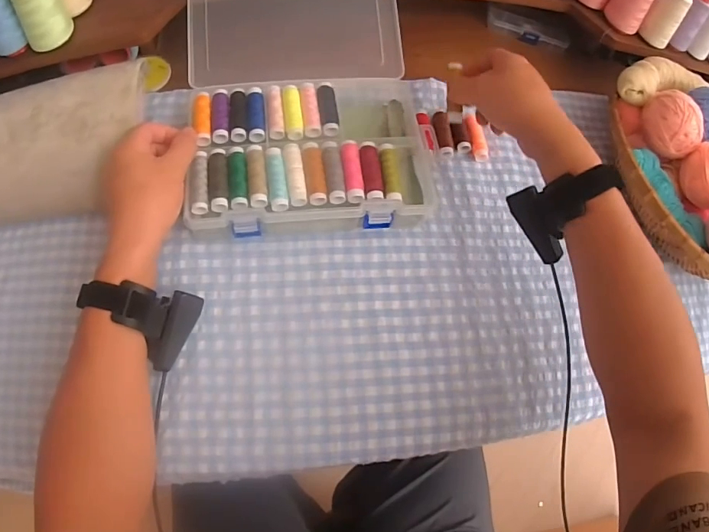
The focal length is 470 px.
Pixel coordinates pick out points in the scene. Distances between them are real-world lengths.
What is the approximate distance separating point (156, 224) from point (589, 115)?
56.5cm

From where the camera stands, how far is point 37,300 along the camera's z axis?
38.6cm

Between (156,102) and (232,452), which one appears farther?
(156,102)

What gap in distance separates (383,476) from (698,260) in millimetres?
542

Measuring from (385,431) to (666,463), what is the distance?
0.24m

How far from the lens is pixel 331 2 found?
0.47 m

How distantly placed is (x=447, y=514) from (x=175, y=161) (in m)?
0.55

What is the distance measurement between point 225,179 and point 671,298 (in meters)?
0.38

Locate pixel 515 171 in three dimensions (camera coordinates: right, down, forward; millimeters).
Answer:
(185, -107, 509)

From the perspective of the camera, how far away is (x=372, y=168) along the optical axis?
0.43 m

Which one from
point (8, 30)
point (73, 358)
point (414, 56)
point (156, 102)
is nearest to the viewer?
point (73, 358)

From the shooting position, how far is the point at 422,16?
0.59 metres

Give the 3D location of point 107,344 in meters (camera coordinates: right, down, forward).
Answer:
(-0.182, 0.058, 0.312)

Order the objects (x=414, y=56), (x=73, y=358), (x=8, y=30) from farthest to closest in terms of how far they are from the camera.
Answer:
(x=414, y=56) > (x=8, y=30) > (x=73, y=358)

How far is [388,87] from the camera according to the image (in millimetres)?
522

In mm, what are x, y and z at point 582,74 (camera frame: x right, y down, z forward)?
(365, -299, 640)

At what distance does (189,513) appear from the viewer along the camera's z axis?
602mm

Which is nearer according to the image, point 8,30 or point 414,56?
point 8,30

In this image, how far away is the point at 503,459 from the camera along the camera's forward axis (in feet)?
3.57

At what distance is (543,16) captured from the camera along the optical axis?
67.5 cm

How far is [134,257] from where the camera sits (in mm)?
337

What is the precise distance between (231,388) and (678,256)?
49.9 centimetres
